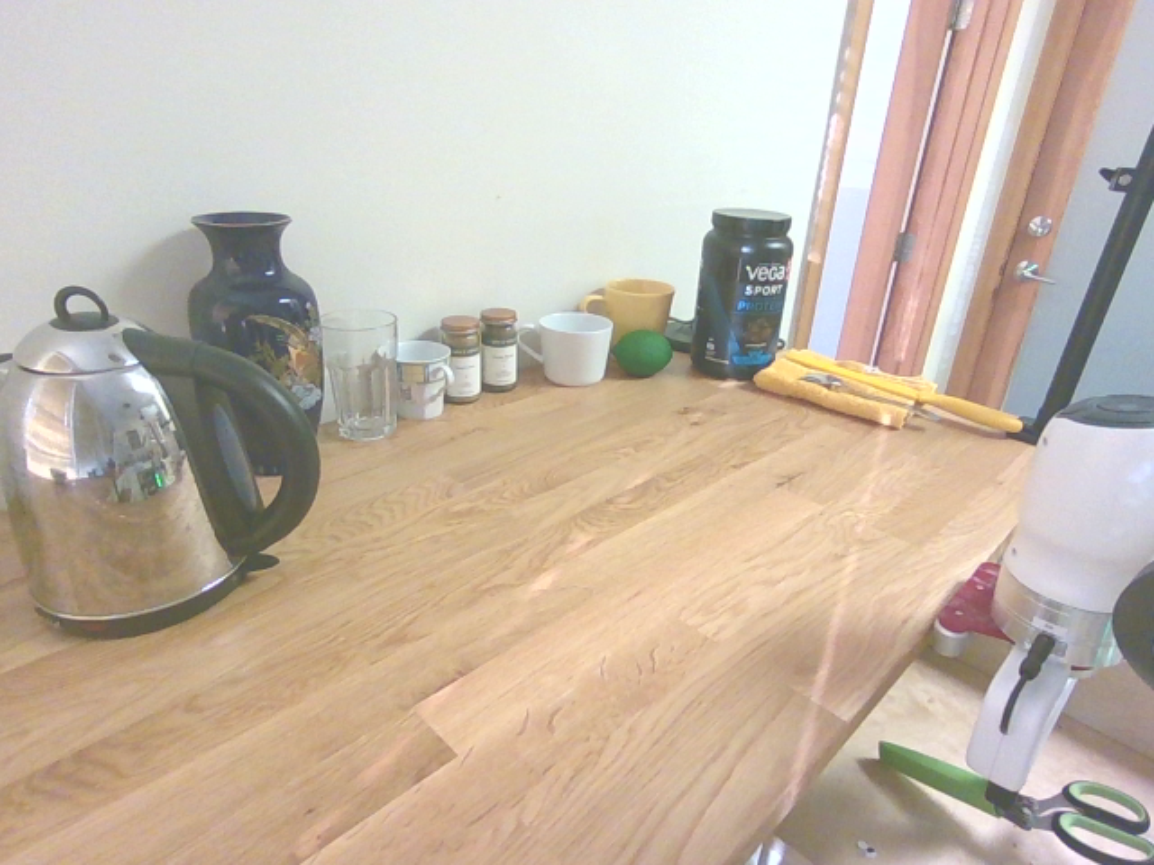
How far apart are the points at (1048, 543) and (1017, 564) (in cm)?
3.4
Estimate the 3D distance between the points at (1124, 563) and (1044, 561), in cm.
4.2
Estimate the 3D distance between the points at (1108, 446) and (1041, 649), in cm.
14.5
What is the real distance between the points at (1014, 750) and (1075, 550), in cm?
13.7
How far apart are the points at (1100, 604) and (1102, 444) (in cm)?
10.8
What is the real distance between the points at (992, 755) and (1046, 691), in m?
0.056
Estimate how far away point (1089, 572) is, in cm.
44.4
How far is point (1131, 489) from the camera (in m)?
0.415
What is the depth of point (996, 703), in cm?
45.9
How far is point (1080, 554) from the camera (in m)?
0.441
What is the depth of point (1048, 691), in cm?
45.5
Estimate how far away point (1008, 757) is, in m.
0.457
